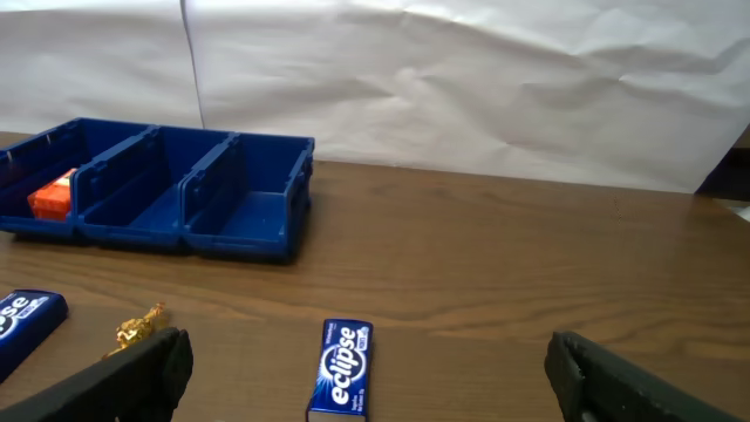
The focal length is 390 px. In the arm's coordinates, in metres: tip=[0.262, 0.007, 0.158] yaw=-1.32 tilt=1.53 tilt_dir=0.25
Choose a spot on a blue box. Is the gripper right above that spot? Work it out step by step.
Blue box: at (340, 394)
Where the gripper would land: below the image
Offset right in the image ~ -0.011 m
Offset up in the image ~ 0.081 m
Image right, in the arm's axes = (cos(yaw), sin(yaw)) = (cos(-1.32), sin(-1.32)) = (0.248, -0.969)
Image up, in the arm's axes = (-sin(yaw), cos(yaw)) = (0.969, 0.248)
Move = offset right * image right + offset up * image up = -0.011 * (0.248, -0.969) + 0.081 * (0.969, 0.248) = (0.076, 0.031) m
New position = tip + move = (0.262, 0.007) + (0.076, 0.031) = (0.338, 0.038) m
Length of the move = sqrt(0.076**2 + 0.031**2) = 0.082 m
Lined up (within 0.02 m)? 0.082 >= 0.02, so no
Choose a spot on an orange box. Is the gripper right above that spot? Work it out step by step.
Orange box: at (50, 198)
Where the gripper would land: below the image
Offset right in the image ~ -0.313 m
Offset up in the image ~ 0.256 m
Image right, in the arm's axes = (cos(yaw), sin(yaw)) = (cos(-1.32), sin(-1.32)) = (0.248, -0.969)
Image up, in the arm's axes = (-sin(yaw), cos(yaw)) = (0.969, 0.248)
Move = offset right * image right + offset up * image up = -0.313 * (0.248, -0.969) + 0.256 * (0.969, 0.248) = (0.170, 0.367) m
New position = tip + move = (0.262, 0.007) + (0.170, 0.367) = (0.432, 0.374) m
Length of the move = sqrt(0.170**2 + 0.367**2) = 0.404 m
Lined up (within 0.02 m)? 0.404 >= 0.02, so no
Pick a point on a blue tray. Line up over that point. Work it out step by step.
Blue tray: at (236, 212)
Where the gripper would land: below the image
Offset right in the image ~ -0.156 m
Offset up in the image ~ 0.319 m
Image right, in the arm's axes = (cos(yaw), sin(yaw)) = (cos(-1.32), sin(-1.32)) = (0.248, -0.969)
Image up, in the arm's axes = (-sin(yaw), cos(yaw)) = (0.969, 0.248)
Move = offset right * image right + offset up * image up = -0.156 * (0.248, -0.969) + 0.319 * (0.969, 0.248) = (0.270, 0.230) m
New position = tip + move = (0.262, 0.007) + (0.270, 0.230) = (0.532, 0.237) m
Length of the move = sqrt(0.270**2 + 0.230**2) = 0.355 m
Lined up to begin with (within 0.02 m)? 0.355 >= 0.02, so no
